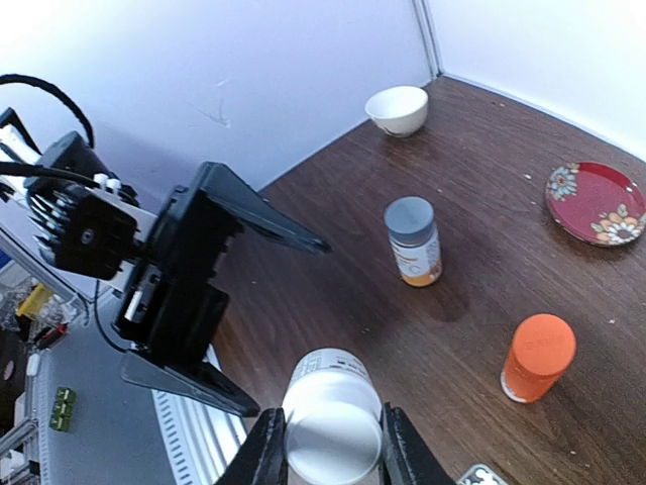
> Depth reading at pixel <579, 417>? Answer in m. Round it. Just the number.
0.25
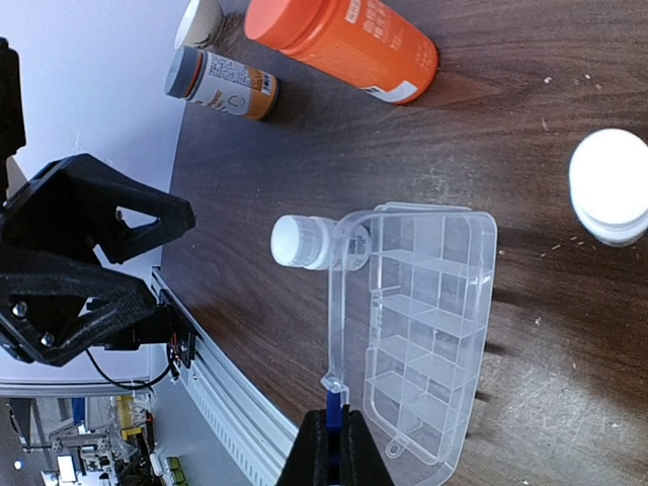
> Depth reading at pixel <311, 370>? Answer in m. Round it. Just the number.
0.26
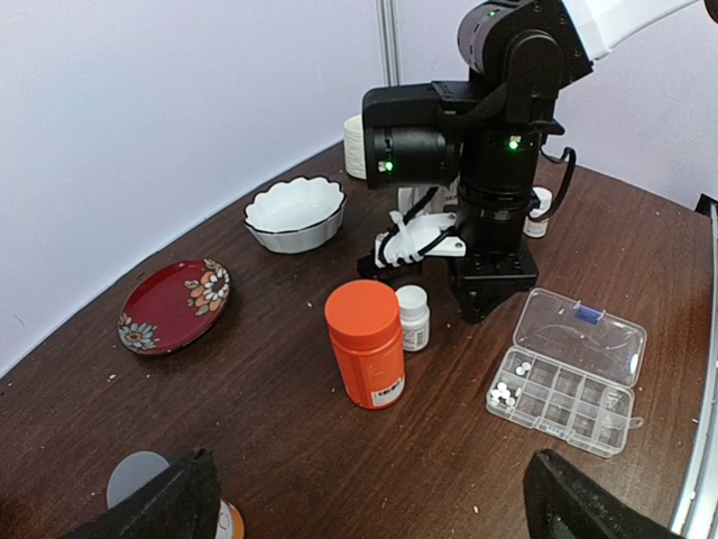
> Depth reading at pixel <513, 121>? Answer in m. Round it. Just the number.
0.20
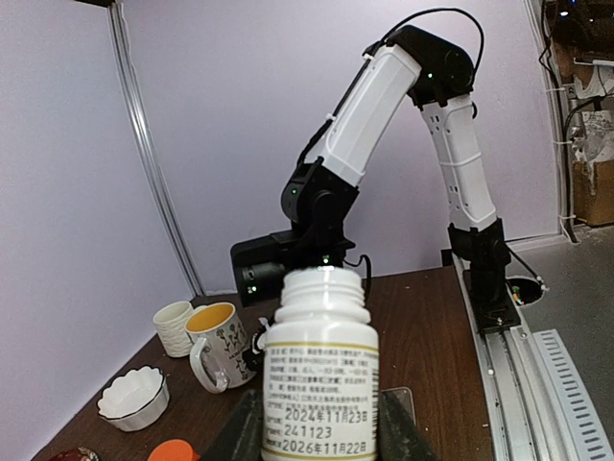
> Depth reading at pixel <371, 272>? Answer in m. Round it. Just the number.
0.77
